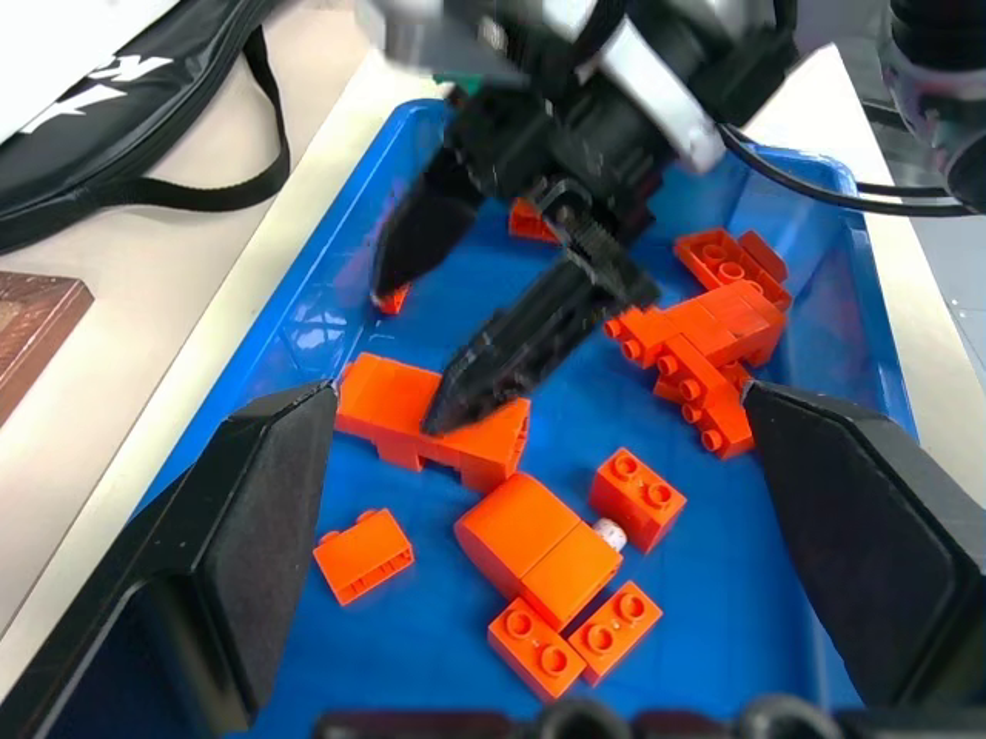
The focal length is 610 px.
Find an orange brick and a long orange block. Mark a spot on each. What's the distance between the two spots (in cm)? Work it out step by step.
Orange brick: pixel (529, 645), depth ≈ 18.3 cm
Long orange block: pixel (613, 630), depth ≈ 18.7 cm
Offset across the image ≈ 2.7 cm
Depth offset = 18.7 − 18.3 = 0.4 cm
Straight-line distance = √(offset across the image² + depth offset²) = √(2.7² + 0.4²) = 2.7 cm
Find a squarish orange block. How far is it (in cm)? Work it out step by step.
Location: (361, 558)
Opposite edges: (325, 577), (400, 529)
Apparent size = √((400 − 325)² + (577 − 529)²) = 89 px
Physical size ≈ 2.9 cm
Distance = focal length × physical size ÷ apparent size = 610 × 2.9 ÷ 89 = 19.9 cm
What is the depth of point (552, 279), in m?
0.182
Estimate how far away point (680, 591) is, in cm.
21.1
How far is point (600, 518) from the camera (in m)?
0.226
